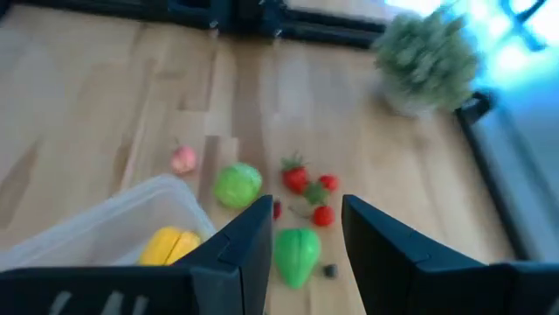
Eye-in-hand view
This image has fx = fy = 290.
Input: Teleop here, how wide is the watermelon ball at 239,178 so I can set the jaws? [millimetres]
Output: 48
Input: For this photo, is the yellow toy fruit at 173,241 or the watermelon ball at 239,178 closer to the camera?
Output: yellow toy fruit
